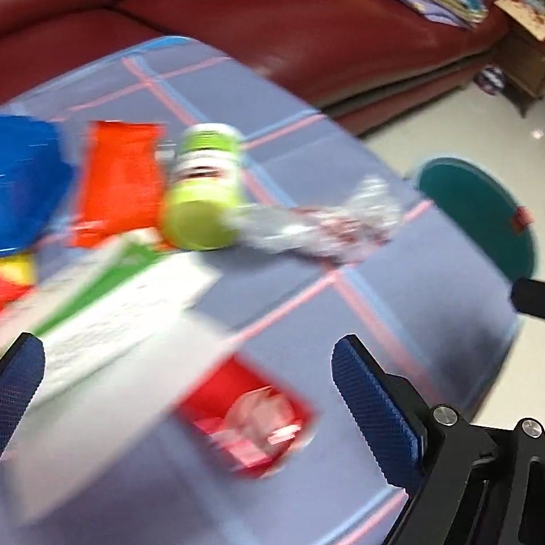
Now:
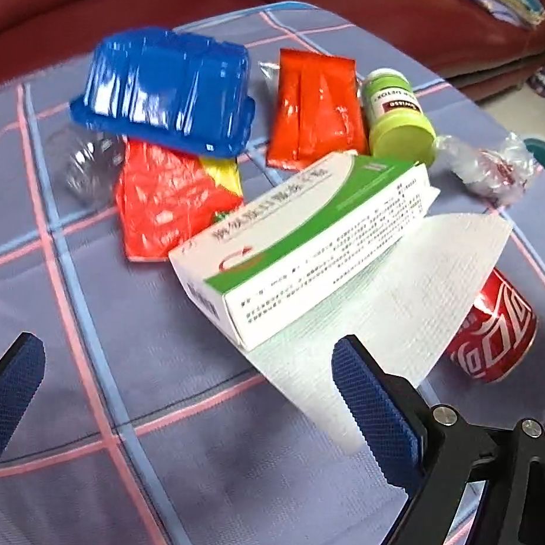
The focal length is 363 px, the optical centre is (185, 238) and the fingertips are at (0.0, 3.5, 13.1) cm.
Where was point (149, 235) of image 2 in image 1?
out of view
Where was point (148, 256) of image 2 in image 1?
out of view
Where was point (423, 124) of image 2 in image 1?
[214, 195]
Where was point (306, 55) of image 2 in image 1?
[110, 126]
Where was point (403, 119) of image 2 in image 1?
[188, 193]
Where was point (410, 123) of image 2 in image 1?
[194, 198]
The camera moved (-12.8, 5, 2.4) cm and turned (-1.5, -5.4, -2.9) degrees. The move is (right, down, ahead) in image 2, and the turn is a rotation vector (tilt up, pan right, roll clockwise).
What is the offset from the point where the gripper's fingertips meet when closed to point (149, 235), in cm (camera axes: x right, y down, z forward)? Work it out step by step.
Match in image 1: out of view, so can't triangulate
Depth ≈ 21.2 cm
Right of the camera = (x - centre x) · depth / focal length = (149 - 185) · 21.2 / 363 = -2.1 cm
Down from the camera = (y - centre y) · depth / focal length = (235 - 238) · 21.2 / 363 = -0.2 cm
From the fingertips = (right, down, depth) - fingertips = (-2.1, -0.2, 21.2) - (0.0, 3.5, 13.1) = (-2.1, -3.7, 8.1) cm
Between the fingers? no
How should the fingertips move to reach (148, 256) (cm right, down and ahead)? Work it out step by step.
Match in image 1: out of view, so can't triangulate
Depth ≈ 21.4 cm
Right of the camera = (x - centre x) · depth / focal length = (148 - 185) · 21.4 / 363 = -2.2 cm
Down from the camera = (y - centre y) · depth / focal length = (256 - 238) · 21.4 / 363 = 1.1 cm
From the fingertips = (right, down, depth) - fingertips = (-2.2, 1.1, 21.4) - (0.0, 3.5, 13.1) = (-2.2, -2.4, 8.3) cm
Between the fingers? no
